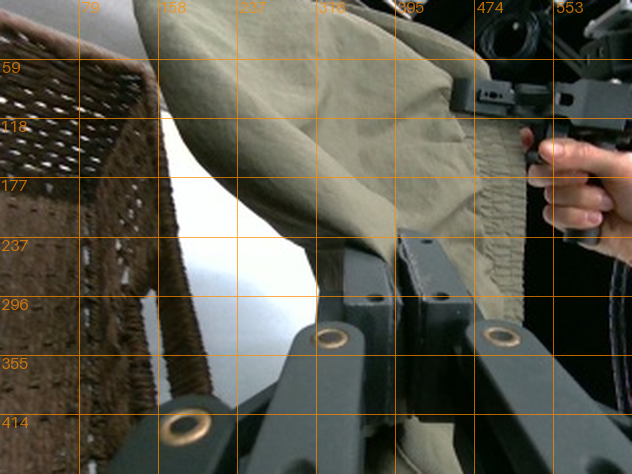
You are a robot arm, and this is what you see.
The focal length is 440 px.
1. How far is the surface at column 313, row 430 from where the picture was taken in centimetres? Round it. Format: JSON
{"result_cm": 5}
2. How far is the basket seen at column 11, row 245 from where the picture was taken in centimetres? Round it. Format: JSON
{"result_cm": 30}
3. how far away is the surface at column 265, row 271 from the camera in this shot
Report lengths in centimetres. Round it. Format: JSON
{"result_cm": 44}
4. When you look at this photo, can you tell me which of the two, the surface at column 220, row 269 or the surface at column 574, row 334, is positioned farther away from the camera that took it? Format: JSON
{"result": "surface at column 574, row 334"}
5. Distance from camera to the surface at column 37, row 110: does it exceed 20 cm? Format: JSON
{"result": true}
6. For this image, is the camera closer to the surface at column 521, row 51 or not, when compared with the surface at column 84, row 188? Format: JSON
{"result": false}
